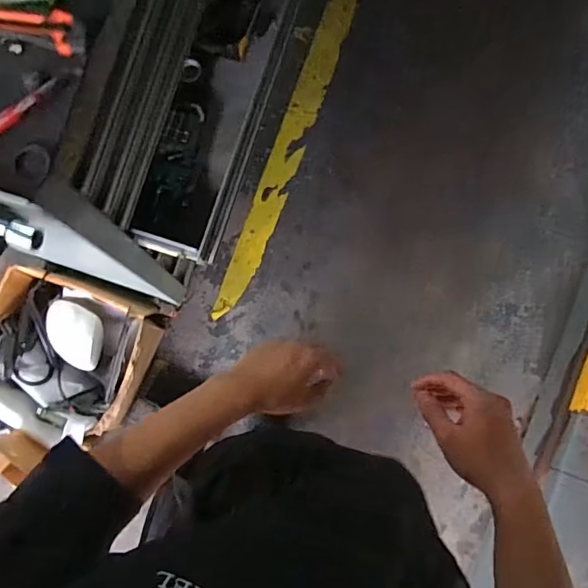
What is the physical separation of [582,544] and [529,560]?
1.115 m

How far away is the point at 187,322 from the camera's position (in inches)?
61.79

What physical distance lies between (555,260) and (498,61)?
722 millimetres

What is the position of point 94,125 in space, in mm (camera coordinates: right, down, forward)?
(-259, -215, 638)

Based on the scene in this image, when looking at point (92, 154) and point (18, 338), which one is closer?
point (92, 154)

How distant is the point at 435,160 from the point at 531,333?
0.645 metres

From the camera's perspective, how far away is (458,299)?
1.654 meters

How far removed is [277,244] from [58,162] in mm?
1069

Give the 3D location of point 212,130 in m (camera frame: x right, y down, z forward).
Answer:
(-0.160, -0.312, 0.975)

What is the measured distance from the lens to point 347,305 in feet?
5.272

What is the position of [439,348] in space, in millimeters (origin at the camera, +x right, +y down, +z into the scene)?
(458, 178, 1600)

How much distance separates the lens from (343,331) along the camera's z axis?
5.265ft

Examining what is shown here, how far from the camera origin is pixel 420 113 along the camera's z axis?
1.765 metres

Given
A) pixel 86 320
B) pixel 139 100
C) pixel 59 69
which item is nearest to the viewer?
pixel 59 69

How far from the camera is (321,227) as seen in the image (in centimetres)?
165.0

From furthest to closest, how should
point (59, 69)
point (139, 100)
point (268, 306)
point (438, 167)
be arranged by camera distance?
point (438, 167) > point (268, 306) > point (139, 100) > point (59, 69)

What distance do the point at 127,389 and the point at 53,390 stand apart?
0.217m

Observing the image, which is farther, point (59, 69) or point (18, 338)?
point (18, 338)

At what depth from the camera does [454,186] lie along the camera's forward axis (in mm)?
1747

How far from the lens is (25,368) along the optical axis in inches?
51.29

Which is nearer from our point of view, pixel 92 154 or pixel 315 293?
pixel 92 154

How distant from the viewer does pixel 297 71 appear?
5.632 ft

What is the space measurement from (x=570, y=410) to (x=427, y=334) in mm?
442
